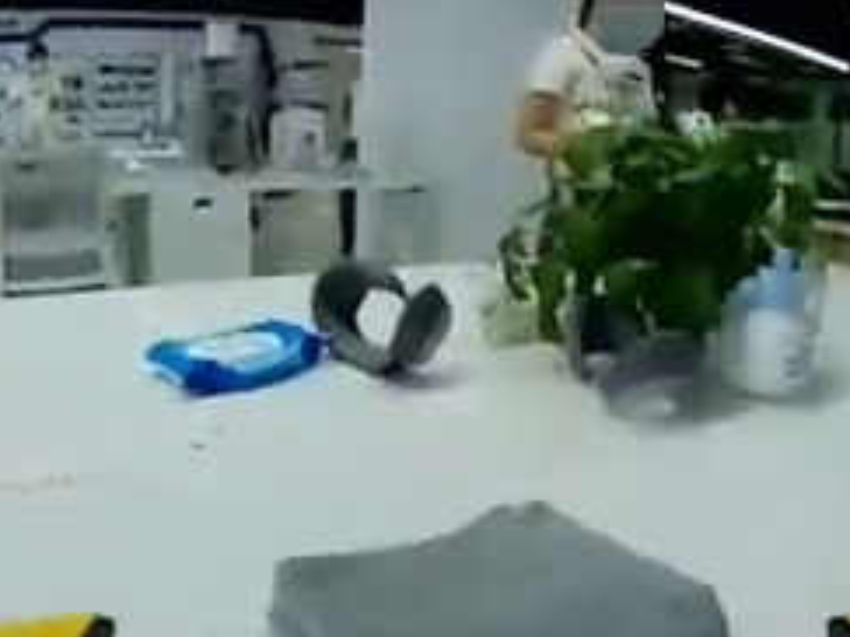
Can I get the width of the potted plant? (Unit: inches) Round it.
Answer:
Approx. 14 in
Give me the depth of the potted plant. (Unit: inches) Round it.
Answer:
Approx. 30 in
